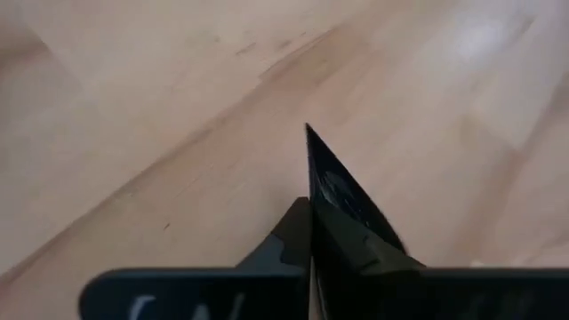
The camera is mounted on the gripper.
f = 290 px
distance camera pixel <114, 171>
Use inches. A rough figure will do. 5 inches
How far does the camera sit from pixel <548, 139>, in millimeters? 184 millimeters
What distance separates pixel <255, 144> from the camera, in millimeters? 135 millimeters
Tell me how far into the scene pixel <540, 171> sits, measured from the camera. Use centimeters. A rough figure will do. 17 centimeters
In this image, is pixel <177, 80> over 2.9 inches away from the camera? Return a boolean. true
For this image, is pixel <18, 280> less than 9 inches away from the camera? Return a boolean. true
